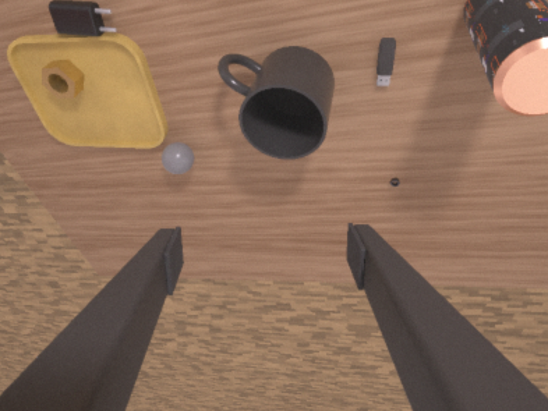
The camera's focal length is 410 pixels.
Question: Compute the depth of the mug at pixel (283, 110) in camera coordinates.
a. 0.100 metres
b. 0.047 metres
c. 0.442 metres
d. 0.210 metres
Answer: c

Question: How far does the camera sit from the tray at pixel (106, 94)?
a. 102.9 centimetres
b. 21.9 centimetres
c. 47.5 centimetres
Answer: c

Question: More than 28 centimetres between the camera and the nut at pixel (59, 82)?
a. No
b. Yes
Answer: b

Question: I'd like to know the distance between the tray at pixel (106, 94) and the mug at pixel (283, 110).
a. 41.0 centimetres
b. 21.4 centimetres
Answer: b

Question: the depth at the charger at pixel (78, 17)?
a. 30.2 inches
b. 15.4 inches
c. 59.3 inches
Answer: b

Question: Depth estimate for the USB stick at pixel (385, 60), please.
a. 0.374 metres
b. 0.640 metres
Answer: a

